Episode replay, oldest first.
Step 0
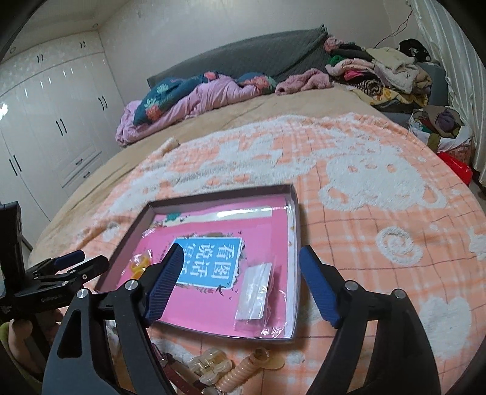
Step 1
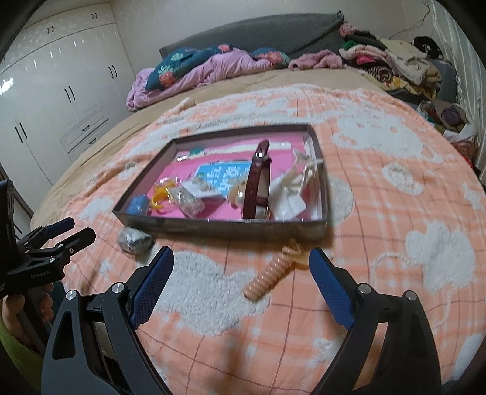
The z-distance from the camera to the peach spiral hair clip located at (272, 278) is 0.167 m.
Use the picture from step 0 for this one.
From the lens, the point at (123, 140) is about 1.436 m away.
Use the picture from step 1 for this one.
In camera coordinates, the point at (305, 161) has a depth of 0.211 m.
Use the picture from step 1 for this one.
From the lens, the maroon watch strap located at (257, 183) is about 0.196 m away.
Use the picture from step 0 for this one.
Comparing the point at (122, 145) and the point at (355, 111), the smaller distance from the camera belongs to the point at (355, 111).
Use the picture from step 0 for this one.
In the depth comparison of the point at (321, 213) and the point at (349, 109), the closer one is the point at (321, 213).
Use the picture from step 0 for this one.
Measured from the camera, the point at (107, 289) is 0.231 m away.
